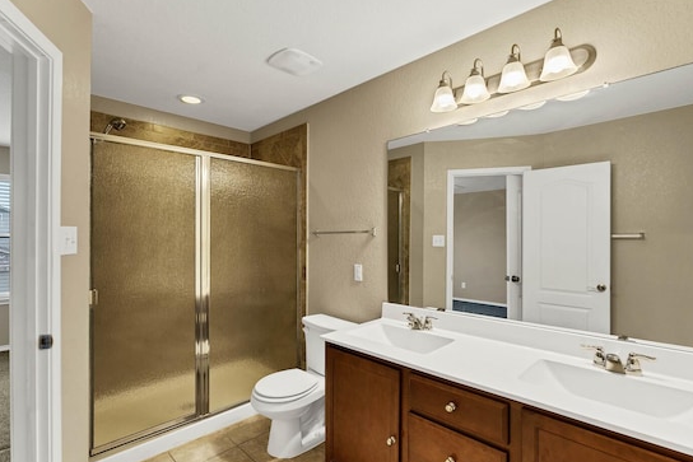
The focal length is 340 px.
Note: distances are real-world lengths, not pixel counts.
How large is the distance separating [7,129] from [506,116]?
4.42m

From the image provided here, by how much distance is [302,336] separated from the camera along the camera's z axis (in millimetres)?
2914

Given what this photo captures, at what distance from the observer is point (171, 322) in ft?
7.37

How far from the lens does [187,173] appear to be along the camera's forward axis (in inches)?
90.9

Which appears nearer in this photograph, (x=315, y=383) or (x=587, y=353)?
(x=587, y=353)

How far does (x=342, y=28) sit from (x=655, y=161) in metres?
1.49

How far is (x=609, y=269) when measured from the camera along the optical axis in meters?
1.39

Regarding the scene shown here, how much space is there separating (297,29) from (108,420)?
7.95 feet

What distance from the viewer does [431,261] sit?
2016 mm

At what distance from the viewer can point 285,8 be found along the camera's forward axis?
160 cm

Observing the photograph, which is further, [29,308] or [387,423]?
[387,423]

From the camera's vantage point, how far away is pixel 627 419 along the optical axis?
96 centimetres

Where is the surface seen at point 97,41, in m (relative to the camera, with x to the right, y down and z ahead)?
(-1.33, -1.02, 1.86)

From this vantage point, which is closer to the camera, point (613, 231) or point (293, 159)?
point (613, 231)

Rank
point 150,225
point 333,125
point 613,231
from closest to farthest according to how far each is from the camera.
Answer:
point 613,231, point 150,225, point 333,125

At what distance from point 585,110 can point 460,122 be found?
0.57m

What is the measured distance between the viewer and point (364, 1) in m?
1.56

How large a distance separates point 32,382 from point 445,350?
1647 millimetres

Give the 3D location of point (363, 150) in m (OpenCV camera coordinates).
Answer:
(0.12, -0.55, 2.36)

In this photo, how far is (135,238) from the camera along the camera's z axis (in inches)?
81.7

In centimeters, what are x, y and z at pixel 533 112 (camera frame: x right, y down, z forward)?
(88, -56, 161)

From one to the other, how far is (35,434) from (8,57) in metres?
2.15

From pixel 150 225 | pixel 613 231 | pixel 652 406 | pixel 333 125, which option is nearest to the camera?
pixel 652 406
